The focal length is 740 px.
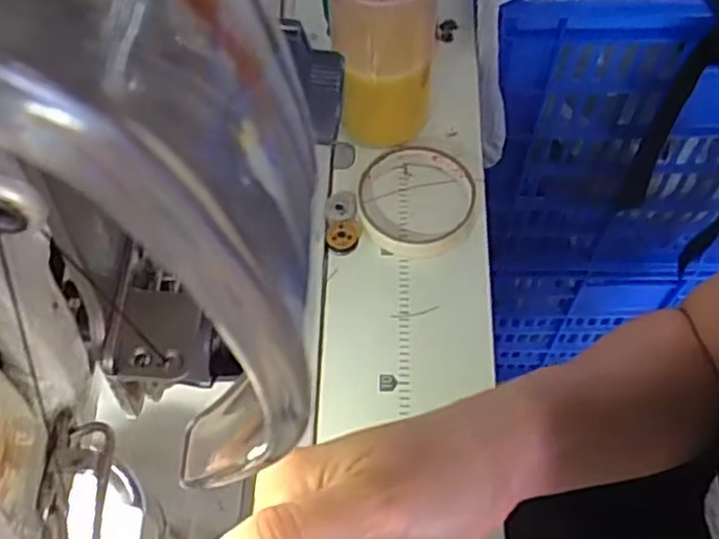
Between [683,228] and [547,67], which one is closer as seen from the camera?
[547,67]

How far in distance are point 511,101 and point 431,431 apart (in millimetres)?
450

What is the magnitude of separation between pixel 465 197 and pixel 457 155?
40 mm

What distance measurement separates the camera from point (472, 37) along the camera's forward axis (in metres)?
0.60

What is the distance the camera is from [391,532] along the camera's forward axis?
23.4cm

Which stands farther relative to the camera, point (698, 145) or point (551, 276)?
point (551, 276)

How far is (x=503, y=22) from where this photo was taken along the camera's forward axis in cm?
56.7

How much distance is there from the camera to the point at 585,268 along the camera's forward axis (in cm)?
91.0

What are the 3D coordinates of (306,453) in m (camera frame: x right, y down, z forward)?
(-0.019, 0.065, 0.261)

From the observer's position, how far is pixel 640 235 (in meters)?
0.85

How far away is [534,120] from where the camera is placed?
0.67m

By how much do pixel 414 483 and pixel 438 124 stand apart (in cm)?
37.1

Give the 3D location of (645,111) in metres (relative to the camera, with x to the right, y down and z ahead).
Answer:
(0.258, -0.143, 0.667)

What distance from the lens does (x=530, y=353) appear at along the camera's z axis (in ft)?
3.76

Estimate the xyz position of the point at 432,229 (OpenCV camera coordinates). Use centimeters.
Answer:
(5.1, -2.8, 51.9)

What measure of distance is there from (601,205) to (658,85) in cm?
19.0

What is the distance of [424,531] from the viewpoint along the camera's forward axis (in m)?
0.24

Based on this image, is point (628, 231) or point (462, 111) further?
point (628, 231)

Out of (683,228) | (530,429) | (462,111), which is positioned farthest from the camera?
(683,228)

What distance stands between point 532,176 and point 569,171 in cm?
3.6

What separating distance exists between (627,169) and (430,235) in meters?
0.33

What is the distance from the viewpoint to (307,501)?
237mm

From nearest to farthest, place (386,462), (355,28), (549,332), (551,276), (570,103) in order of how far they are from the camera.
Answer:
(386,462) → (355,28) → (570,103) → (551,276) → (549,332)
